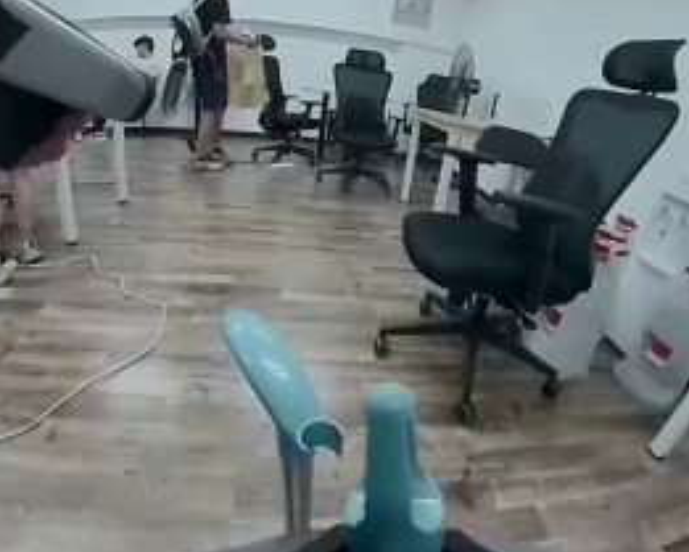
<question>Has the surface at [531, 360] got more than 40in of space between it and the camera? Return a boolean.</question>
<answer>true</answer>
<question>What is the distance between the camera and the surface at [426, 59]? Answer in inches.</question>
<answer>The depth is 181.5in.</answer>
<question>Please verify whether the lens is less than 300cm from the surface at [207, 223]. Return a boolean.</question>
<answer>true</answer>
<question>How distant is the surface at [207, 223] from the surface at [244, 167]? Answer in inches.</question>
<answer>56.4in</answer>
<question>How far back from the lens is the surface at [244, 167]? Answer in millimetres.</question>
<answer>Its depth is about 3575mm.</answer>
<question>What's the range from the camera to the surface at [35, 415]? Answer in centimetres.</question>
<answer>I'd say 94.1cm.</answer>
